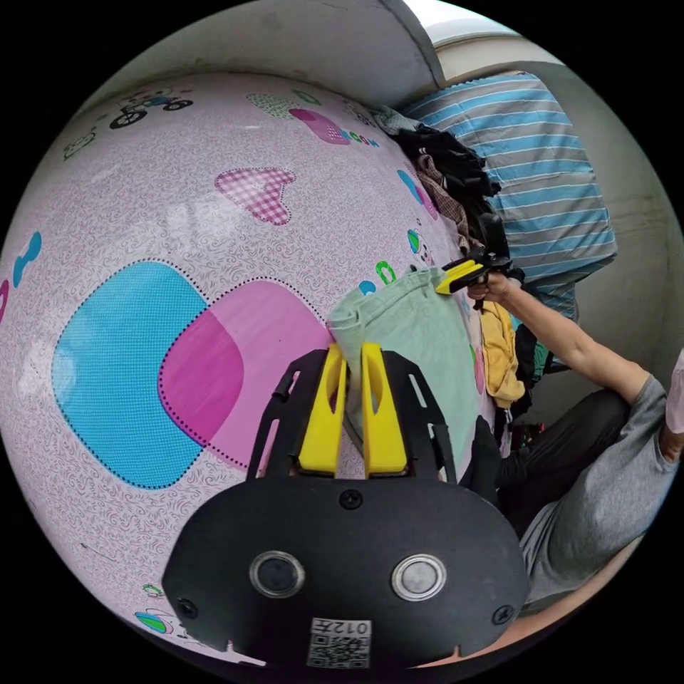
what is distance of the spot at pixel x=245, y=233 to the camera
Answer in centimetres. I'd estimate 15.2 centimetres.
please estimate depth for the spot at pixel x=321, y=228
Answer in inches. 8.4 inches, roughly.
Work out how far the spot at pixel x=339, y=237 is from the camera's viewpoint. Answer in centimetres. Estimated at 23.2 centimetres.
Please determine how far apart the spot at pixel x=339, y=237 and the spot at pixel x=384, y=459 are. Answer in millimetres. Straight line: 245 millimetres.
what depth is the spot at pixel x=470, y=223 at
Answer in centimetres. The spot at pixel x=470, y=223 sits about 62.5 centimetres away.
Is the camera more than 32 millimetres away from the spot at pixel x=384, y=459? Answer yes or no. yes
